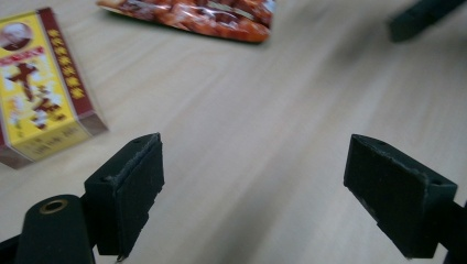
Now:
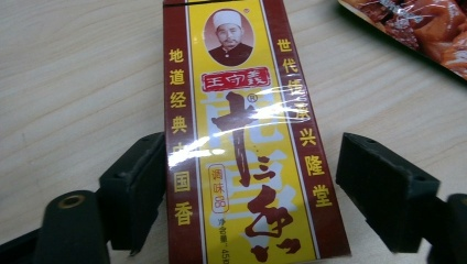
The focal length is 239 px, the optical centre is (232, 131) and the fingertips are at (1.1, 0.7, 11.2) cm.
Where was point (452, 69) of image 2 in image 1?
[173, 25]
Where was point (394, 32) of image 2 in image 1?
[139, 15]
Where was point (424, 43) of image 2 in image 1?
[157, 16]
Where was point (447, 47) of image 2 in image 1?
[169, 15]
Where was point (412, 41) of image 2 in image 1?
[149, 17]
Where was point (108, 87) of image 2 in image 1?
out of view
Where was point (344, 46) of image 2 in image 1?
[114, 31]
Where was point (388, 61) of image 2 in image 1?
[142, 31]
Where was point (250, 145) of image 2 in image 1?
[32, 82]
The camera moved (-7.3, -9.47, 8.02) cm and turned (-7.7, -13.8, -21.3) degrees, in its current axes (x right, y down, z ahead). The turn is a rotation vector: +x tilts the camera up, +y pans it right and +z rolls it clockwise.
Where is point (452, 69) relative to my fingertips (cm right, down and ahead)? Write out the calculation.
In image 1: (173, 25)
Lens distortion: small
With the camera's turn undone = (173, 25) rotated by (7.7, 13.8, 21.3) degrees = (279, -19)
Shift in x = 279 - 452 = -173 px
Pixels from centre = 279 - 232 = 47 px
Depth = (focal length · move right - pixels from centre · move ahead) / shift = (239 · (-7.3) - 47 · 8.02) / (-173) = (-1744.7 - 376.94) / (-173) = -2121.64 / (-173) = 12.3 cm
Right of the camera = (x - centre x) · depth / focal length = (452 - 232) · 12.3 / 239 = 11.3 cm
Down from the camera = (y - centre y) · depth / focal length = (69 - 131) · 12.3 / 239 = -3.2 cm
Offset = (right, down, depth) - fingertips = (11.3, -3.2, 12.3) - (1.1, 0.7, 11.2) = (10.2, -3.9, 1.1) cm
Is that point where the fingertips would close? no
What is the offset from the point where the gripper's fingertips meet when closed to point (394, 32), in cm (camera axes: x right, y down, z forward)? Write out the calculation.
In image 1: (139, 15)
Lens distortion: small
With the camera's turn undone = (139, 15) rotated by (7.7, 13.8, 21.3) degrees = (250, -38)
Shift in x = 250 - 394 = -144 px
Pixels from centre = 250 - 232 = 18 px
Depth = (focal length · move right - pixels from centre · move ahead) / shift = (239 · (-7.3) - 18 · 8.02) / (-144) = (-1744.7 - 144.36) / (-144) = -1889.06 / (-144) = 13.1 cm
Right of the camera = (x - centre x) · depth / focal length = (394 - 232) · 13.1 / 239 = 8.9 cm
Down from the camera = (y - centre y) · depth / focal length = (32 - 131) · 13.1 / 239 = -5.4 cm
Offset = (right, down, depth) - fingertips = (8.9, -5.4, 13.1) - (1.1, 0.7, 11.2) = (7.8, -6.1, 1.9) cm
Is that point where the fingertips would close? no
